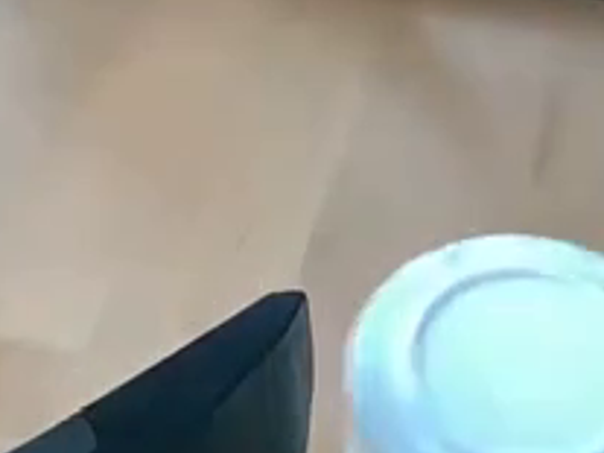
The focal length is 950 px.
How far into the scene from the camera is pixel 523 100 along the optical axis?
0.319 meters

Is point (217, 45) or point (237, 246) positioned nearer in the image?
point (237, 246)

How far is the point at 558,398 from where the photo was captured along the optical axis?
11.3 centimetres

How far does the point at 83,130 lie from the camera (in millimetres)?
318

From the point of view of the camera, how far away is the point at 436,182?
0.960 ft

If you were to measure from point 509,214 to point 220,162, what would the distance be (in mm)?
92

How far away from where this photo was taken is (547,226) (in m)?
0.276

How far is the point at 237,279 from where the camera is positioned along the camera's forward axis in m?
0.269

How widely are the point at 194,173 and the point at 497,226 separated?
0.311 feet

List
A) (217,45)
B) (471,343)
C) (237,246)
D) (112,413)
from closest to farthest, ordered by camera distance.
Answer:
(112,413) < (471,343) < (237,246) < (217,45)

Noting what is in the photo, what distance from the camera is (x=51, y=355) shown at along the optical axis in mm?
256

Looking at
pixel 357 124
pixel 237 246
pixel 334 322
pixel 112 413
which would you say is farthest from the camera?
pixel 357 124

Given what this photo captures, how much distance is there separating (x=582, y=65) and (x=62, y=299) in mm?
192

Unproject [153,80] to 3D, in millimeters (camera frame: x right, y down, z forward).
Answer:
(-50, -51, 335)

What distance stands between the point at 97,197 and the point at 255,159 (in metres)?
0.048

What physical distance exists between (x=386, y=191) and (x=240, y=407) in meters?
0.207

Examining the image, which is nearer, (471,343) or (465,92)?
(471,343)

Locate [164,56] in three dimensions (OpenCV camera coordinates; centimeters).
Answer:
(-4.7, -6.0, 34.5)

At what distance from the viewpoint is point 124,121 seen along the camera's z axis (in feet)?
1.052

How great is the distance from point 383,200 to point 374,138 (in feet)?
0.094

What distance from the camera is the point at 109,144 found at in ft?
1.026

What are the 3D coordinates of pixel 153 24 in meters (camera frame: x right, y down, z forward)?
(-0.054, -0.075, 0.359)

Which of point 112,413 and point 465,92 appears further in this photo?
point 465,92
